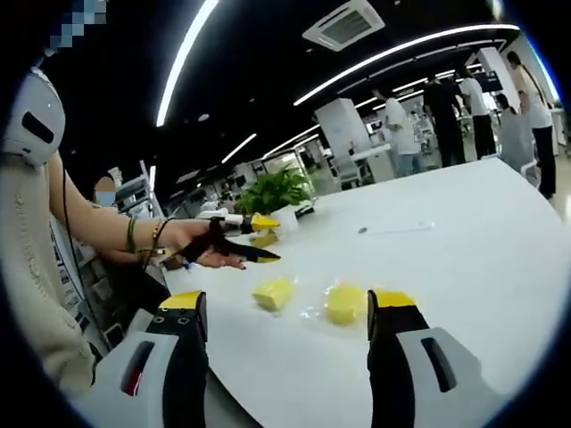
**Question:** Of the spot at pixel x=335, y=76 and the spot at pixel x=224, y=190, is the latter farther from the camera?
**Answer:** yes

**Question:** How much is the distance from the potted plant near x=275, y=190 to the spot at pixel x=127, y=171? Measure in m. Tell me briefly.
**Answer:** About 4.20 meters apart.

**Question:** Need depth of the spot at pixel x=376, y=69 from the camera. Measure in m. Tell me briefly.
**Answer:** About 3.59 meters from the camera.

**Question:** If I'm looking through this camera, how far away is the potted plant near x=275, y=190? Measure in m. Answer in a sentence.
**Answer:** Its depth is about 0.90 meters.

